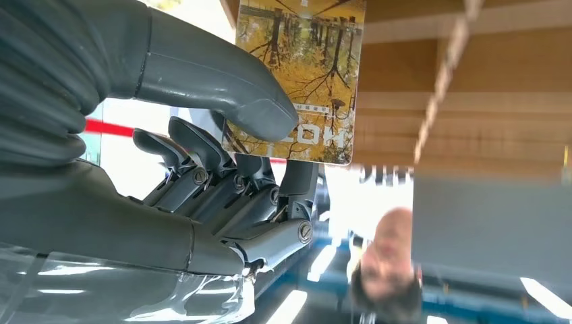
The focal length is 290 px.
1. Next: point (459, 155) or point (461, 68), which is closer to the camera?
point (461, 68)
2. Camera distance of point (407, 50) (m)?
0.170
3. Compute the depth of point (403, 65) in camera coordinates. (Unit: m)
0.170
